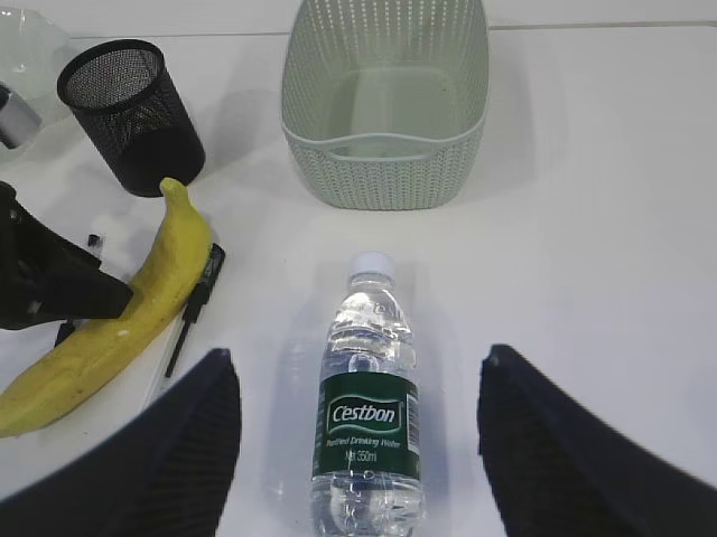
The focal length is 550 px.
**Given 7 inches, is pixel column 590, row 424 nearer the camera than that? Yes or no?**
yes

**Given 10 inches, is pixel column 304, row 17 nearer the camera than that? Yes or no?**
no

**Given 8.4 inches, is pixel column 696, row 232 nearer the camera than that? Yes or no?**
no

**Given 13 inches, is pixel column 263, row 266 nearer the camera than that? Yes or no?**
no

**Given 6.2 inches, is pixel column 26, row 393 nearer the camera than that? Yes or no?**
no

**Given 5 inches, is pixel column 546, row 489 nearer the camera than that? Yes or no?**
yes

